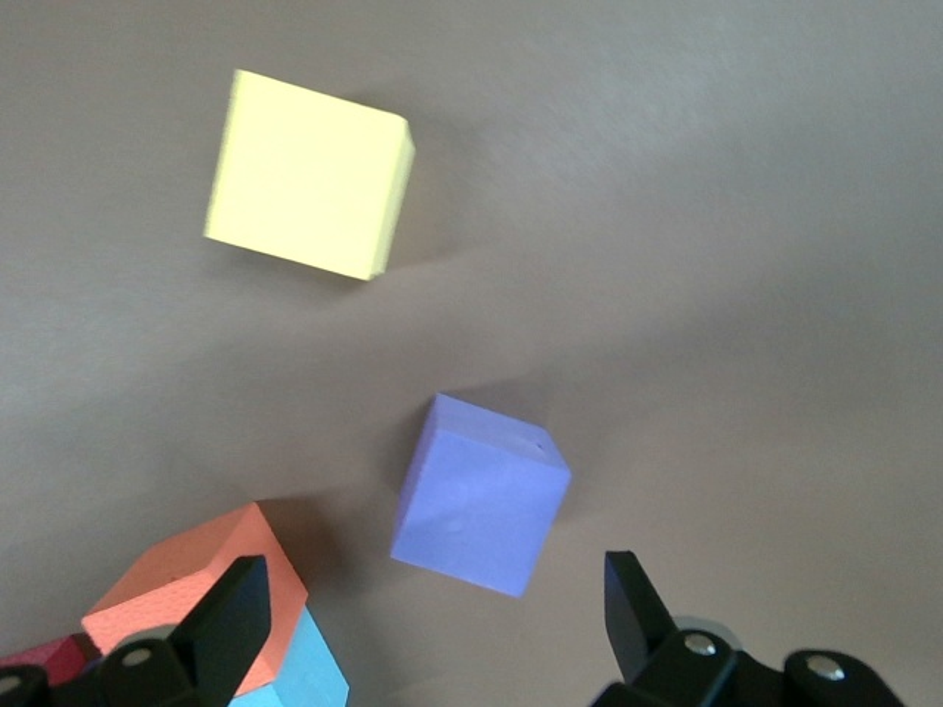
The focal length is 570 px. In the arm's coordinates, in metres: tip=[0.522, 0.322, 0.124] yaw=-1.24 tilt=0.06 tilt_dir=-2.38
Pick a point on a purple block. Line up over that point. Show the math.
Purple block: at (489, 475)
Where the gripper would land: (442, 472)
Gap right in the image: about 0.020 m
Gap up in the image: about -0.001 m
Image right, in the arm's axes = (cos(yaw), sin(yaw)) = (cos(-1.24), sin(-1.24)) = (0.325, -0.946)
Image up, in the arm's axes = (-sin(yaw), cos(yaw)) = (0.946, 0.325)
Move = gap right * image right + gap up * image up = 0.020 * (0.325, -0.946) + (-0.001) * (0.946, 0.325) = (0.006, -0.019) m
Goal = tip + move = (0.522, 0.322) + (0.006, -0.019) = (0.528, 0.303) m
Length of the move = sqrt(0.006^2 + (-0.019)^2) = 0.01992 m
Lined up before moving (within 0.02 m)? 0.01992 < 0.02, so yes
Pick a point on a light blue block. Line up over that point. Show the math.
Light blue block: at (310, 681)
Where the gripper would land: (442, 472)
Gap right in the image: about -0.069 m
Gap up in the image: about -0.117 m
Image right, in the arm's axes = (cos(yaw), sin(yaw)) = (cos(-1.24), sin(-1.24)) = (0.325, -0.946)
Image up, in the arm's axes = (-sin(yaw), cos(yaw)) = (0.946, 0.325)
Move = gap right * image right + gap up * image up = -0.069 * (0.325, -0.946) + (-0.117) * (0.946, 0.325) = (-0.133, 0.027) m
Goal = tip + move = (0.522, 0.322) + (-0.133, 0.027) = (0.389, 0.349) m
Length of the move = sqrt((-0.133)^2 + 0.027^2) = 0.136 m
Lined up before moving (within 0.02 m)? 0.136 >= 0.02, so no
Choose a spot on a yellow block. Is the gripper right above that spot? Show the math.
Yellow block: at (313, 173)
Where the gripper would land: (442, 472)
Gap right in the image: about -0.043 m
Gap up in the image: about 0.117 m
Image right, in the arm's axes = (cos(yaw), sin(yaw)) = (cos(-1.24), sin(-1.24)) = (0.325, -0.946)
Image up, in the arm's axes = (-sin(yaw), cos(yaw)) = (0.946, 0.325)
Move = gap right * image right + gap up * image up = -0.043 * (0.325, -0.946) + 0.117 * (0.946, 0.325) = (0.097, 0.079) m
Goal = tip + move = (0.522, 0.322) + (0.097, 0.079) = (0.619, 0.401) m
Length of the move = sqrt(0.097^2 + 0.079^2) = 0.125 m
Lined up (within 0.02 m)? 0.125 >= 0.02, so no
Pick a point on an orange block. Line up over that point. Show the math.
Orange block: at (179, 570)
Where the gripper would land: (442, 472)
Gap right in the image: about -0.113 m
Gap up in the image: about -0.043 m
Image right, in the arm's axes = (cos(yaw), sin(yaw)) = (cos(-1.24), sin(-1.24)) = (0.325, -0.946)
Image up, in the arm's axes = (-sin(yaw), cos(yaw)) = (0.946, 0.325)
Move = gap right * image right + gap up * image up = -0.113 * (0.325, -0.946) + (-0.043) * (0.946, 0.325) = (-0.077, 0.093) m
Goal = tip + move = (0.522, 0.322) + (-0.077, 0.093) = (0.445, 0.415) m
Length of the move = sqrt((-0.077)^2 + 0.093^2) = 0.121 m
Lined up before moving (within 0.02 m)? 0.121 >= 0.02, so no
